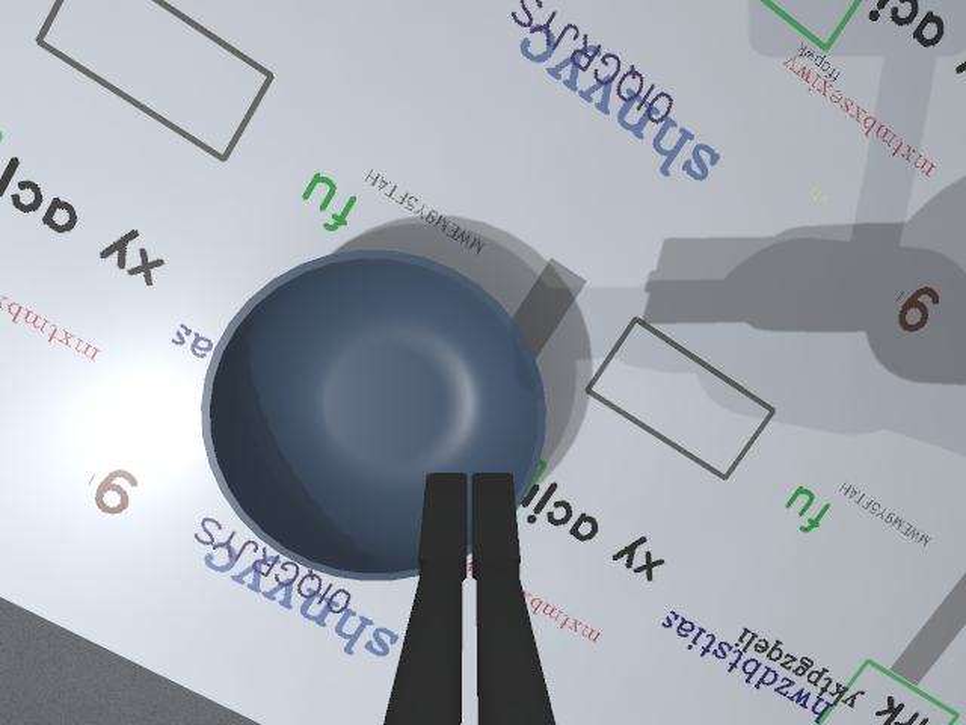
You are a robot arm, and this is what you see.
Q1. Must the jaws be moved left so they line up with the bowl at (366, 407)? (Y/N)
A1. Y

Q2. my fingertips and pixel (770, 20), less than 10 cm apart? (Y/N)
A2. N

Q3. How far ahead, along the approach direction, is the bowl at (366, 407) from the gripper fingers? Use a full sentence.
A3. Projected onto the approach axis, the distance from the fingertips to the bowl at (366, 407) comes to 10.0 cm.

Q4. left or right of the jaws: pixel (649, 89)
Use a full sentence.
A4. Pixel (649, 89) is positioned to the gripper's right.

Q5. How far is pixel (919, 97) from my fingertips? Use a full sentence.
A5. The Euclidean distance from the gripper fingertips to pixel (919, 97) is 24.8 cm.

